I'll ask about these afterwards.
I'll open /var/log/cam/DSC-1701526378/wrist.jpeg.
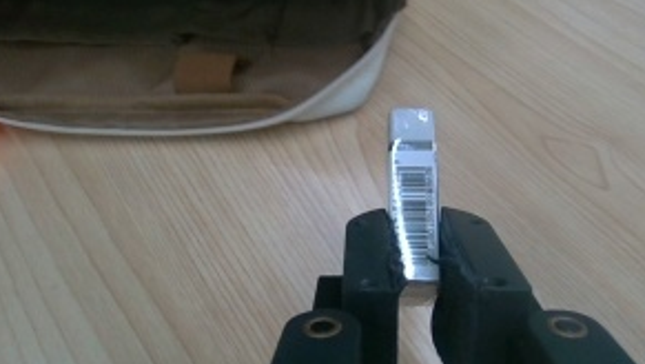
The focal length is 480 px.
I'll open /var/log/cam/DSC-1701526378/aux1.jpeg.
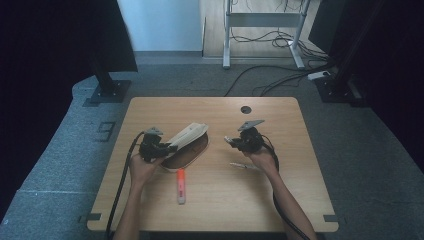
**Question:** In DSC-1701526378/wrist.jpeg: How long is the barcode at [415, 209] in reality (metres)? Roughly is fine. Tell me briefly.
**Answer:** In the real world, the longest dimension of the barcode at [415, 209] is about 0.02 metres.

